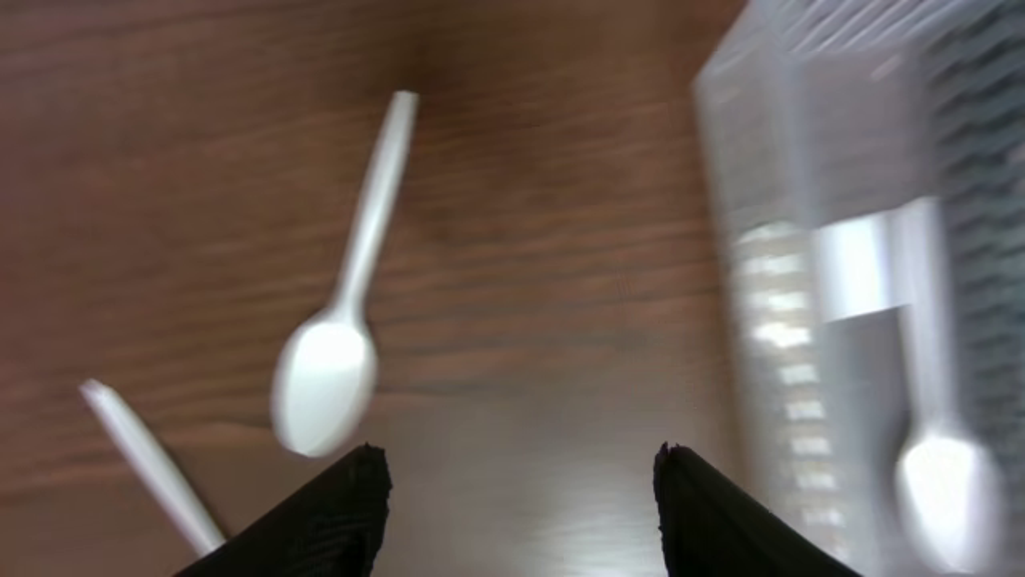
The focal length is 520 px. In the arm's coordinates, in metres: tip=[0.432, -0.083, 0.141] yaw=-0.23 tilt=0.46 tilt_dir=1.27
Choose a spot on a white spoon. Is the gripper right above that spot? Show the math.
White spoon: pixel (325, 375)
Spot straight below the gripper: (502, 361)
Offset right in the image ~ -0.081 m
Offset up in the image ~ -0.007 m
Image right, in the arm's axes = (cos(yaw), sin(yaw)) = (cos(-0.23), sin(-0.23)) = (0.974, -0.228)
Image up, in the arm's axes = (-sin(yaw), cos(yaw)) = (0.228, 0.974)
Move = offset right * image right + offset up * image up = -0.081 * (0.974, -0.228) + (-0.007) * (0.228, 0.974) = (-0.080, 0.012) m
New position = tip + move = (0.432, -0.083) + (-0.080, 0.012) = (0.352, -0.071) m
Length of the move = sqrt((-0.080)**2 + 0.012**2) = 0.081 m
Lined up (within 0.02 m)? 0.081 >= 0.02, so no
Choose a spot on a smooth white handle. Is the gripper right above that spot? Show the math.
Smooth white handle: pixel (381, 181)
Spot straight below the gripper: (502, 361)
Offset right in the image ~ -0.056 m
Offset up in the image ~ 0.082 m
Image right, in the arm's axes = (cos(yaw), sin(yaw)) = (cos(-0.23), sin(-0.23)) = (0.974, -0.228)
Image up, in the arm's axes = (-sin(yaw), cos(yaw)) = (0.228, 0.974)
Move = offset right * image right + offset up * image up = -0.056 * (0.974, -0.228) + 0.082 * (0.228, 0.974) = (-0.036, 0.093) m
New position = tip + move = (0.432, -0.083) + (-0.036, 0.093) = (0.396, 0.010) m
Length of the move = sqrt((-0.036)**2 + 0.093**2) = 0.100 m
Lined up (within 0.02 m)? 0.100 >= 0.02, so no
